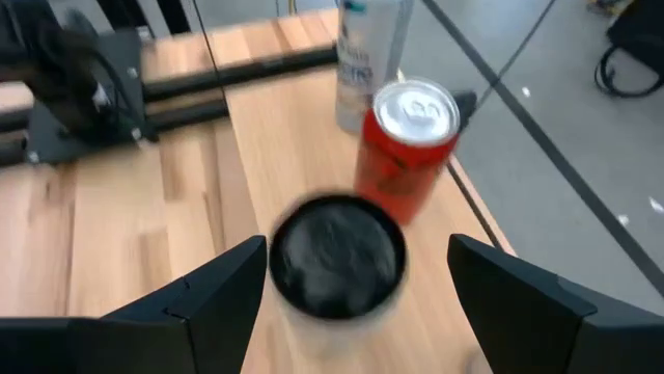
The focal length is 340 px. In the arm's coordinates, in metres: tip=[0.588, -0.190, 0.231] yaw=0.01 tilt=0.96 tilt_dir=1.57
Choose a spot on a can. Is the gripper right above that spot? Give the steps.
Can: at (411, 119)
Going straight down, the gripper lands at: (358, 272)
Gap right in the image: about 0.040 m
Gap up in the image: about 0.109 m
Image right, in the arm's axes = (cos(yaw), sin(yaw)) = (cos(0.01), sin(0.01)) = (1.000, 0.010)
Image up, in the arm's axes = (-sin(yaw), cos(yaw)) = (-0.010, 1.000)
Move = gap right * image right + gap up * image up = 0.040 * (1.000, 0.010) + 0.109 * (-0.010, 1.000) = (0.039, 0.109) m
New position = tip + move = (0.588, -0.190) + (0.039, 0.109) = (0.627, -0.081) m
Length of the move = sqrt(0.039^2 + 0.109^2) = 0.116 m
Lined up (within 0.02 m)? 0.116 >= 0.02, so no
